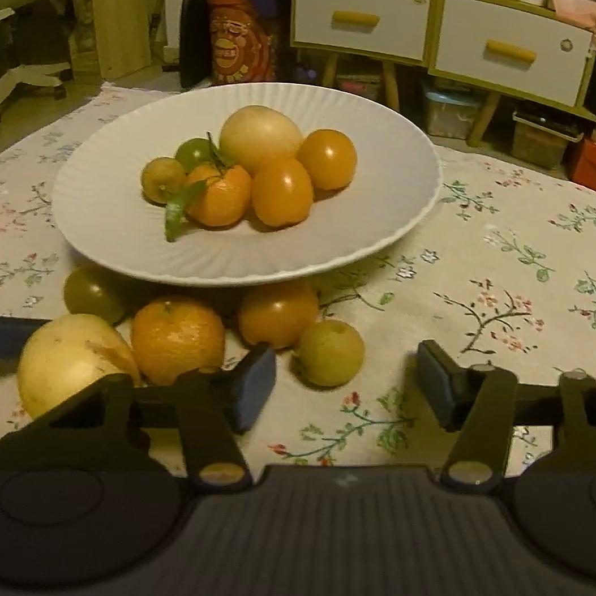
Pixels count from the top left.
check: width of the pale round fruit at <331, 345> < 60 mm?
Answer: yes
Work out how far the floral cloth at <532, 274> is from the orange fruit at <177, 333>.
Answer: Best guess: 17.8 cm.
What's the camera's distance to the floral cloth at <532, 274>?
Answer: That's 21.2 cm.
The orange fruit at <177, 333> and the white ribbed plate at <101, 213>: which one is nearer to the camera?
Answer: It's the orange fruit.
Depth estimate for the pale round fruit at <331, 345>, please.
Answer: It's roughly 15.1 cm from the lens.
